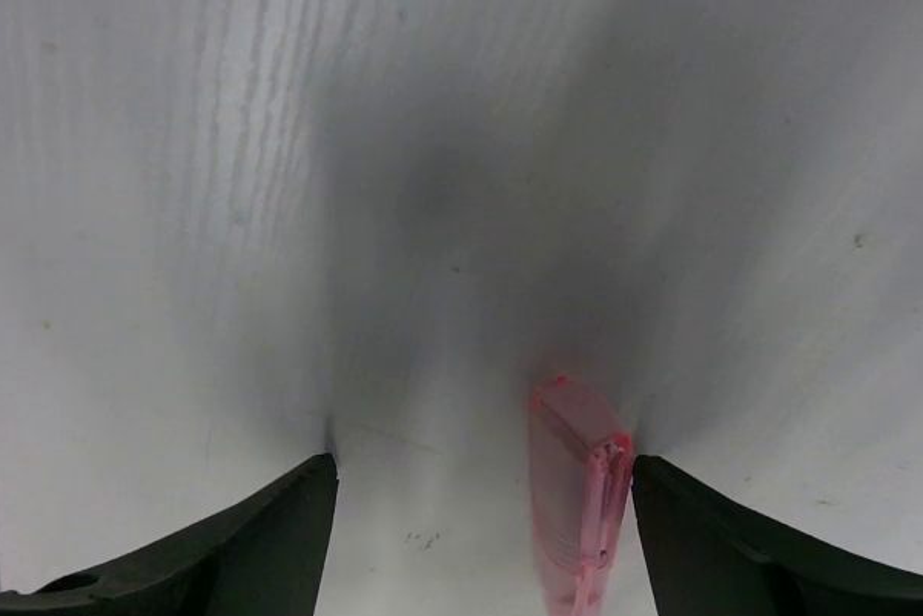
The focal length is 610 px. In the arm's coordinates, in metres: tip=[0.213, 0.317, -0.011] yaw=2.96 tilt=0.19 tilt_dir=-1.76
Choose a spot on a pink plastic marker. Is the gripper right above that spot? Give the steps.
Pink plastic marker: pixel (581, 453)
Spot straight below the gripper: (483, 459)
Gap right in the image ≈ 0.022 m
Gap up in the image ≈ 0.015 m
Image right, in the arm's axes = (cos(yaw), sin(yaw)) = (cos(2.96), sin(2.96)) = (-0.984, 0.181)
Image up, in the arm's axes = (-sin(yaw), cos(yaw)) = (-0.181, -0.984)
Move = gap right × image right + gap up × image up = 0.022 × (-0.984, 0.181) + 0.015 × (-0.181, -0.984) = (-0.024, -0.011) m
Goal = tip + move = (0.213, 0.317) + (-0.024, -0.011) = (0.189, 0.306) m
Length of the move = √((-0.024)² + (-0.011)²) = 0.026 m
Lined up (within 0.02 m)? 0.026 ≥ 0.02, so no
